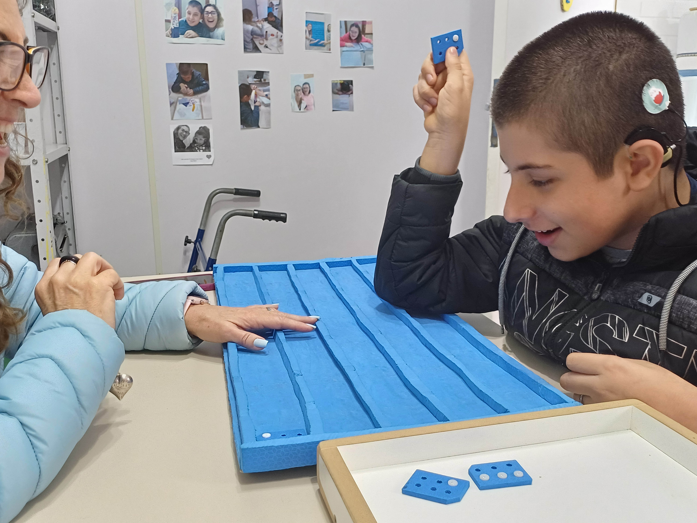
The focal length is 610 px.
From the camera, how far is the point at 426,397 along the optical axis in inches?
30.0

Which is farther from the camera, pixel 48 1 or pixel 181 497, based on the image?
pixel 48 1

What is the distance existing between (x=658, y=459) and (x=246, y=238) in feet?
7.61

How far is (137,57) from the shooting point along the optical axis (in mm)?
2476

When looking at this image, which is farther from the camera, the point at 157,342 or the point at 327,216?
the point at 327,216

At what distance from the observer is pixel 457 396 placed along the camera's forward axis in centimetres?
78

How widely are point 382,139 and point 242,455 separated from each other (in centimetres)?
236

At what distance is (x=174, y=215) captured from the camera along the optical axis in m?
2.66

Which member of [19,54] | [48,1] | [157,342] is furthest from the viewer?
[48,1]

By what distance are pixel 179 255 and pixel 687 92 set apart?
2636 mm

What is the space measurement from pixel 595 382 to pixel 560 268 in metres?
0.30

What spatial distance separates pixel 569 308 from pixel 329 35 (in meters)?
2.05

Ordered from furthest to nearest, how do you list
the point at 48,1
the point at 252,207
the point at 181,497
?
the point at 252,207 > the point at 48,1 > the point at 181,497

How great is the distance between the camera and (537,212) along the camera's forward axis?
37.1 inches

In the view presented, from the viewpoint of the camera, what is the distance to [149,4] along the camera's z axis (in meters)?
2.45

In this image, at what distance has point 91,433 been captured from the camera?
0.76 meters

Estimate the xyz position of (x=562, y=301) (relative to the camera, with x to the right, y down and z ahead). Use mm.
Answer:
(355, 67, 1002)

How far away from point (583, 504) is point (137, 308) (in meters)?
0.75

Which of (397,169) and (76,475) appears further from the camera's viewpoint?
(397,169)

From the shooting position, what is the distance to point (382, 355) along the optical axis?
3.05ft

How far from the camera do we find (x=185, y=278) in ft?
4.67

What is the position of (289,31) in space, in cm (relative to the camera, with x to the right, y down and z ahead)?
(-25, -100, 263)

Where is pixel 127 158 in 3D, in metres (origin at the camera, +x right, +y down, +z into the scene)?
(-0.93, -0.43, 2.55)
